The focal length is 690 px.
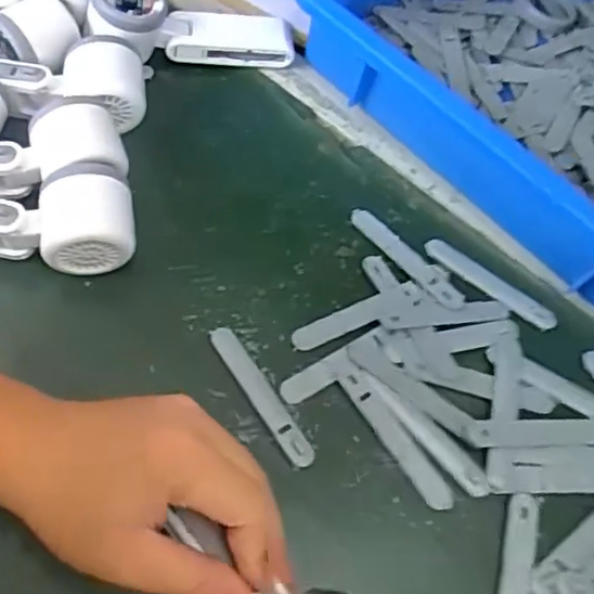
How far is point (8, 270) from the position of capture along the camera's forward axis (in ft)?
1.458

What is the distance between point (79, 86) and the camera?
0.471 m

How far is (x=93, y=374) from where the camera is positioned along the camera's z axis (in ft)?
1.414

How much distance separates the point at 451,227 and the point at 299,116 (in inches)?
5.76

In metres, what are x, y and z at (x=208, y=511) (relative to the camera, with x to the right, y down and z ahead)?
(-0.041, 0.093, 0.317)

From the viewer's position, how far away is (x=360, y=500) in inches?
16.71

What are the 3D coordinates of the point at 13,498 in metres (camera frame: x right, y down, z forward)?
(-0.133, 0.092, 0.320)

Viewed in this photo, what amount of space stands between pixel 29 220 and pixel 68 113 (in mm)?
84

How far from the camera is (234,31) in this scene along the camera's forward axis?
1.785 feet

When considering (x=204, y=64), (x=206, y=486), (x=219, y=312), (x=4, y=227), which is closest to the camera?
(x=206, y=486)

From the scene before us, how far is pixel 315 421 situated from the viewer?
17.27 inches

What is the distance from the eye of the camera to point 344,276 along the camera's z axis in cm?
48.7

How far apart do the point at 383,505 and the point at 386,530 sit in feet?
0.043

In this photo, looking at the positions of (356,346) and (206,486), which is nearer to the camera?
(206,486)

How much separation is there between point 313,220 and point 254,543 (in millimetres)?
246

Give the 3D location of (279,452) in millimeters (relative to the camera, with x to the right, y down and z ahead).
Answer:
(-13, 89, 424)

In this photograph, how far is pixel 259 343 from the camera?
0.453m

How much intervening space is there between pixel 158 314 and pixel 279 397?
0.093 metres

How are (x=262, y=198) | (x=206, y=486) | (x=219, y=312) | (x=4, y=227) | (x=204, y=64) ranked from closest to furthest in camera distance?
(x=206, y=486)
(x=4, y=227)
(x=219, y=312)
(x=262, y=198)
(x=204, y=64)

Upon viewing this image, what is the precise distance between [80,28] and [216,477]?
0.372m

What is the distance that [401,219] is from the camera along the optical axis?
0.518 meters

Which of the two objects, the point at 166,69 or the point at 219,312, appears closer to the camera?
the point at 219,312

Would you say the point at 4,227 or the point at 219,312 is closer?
the point at 4,227
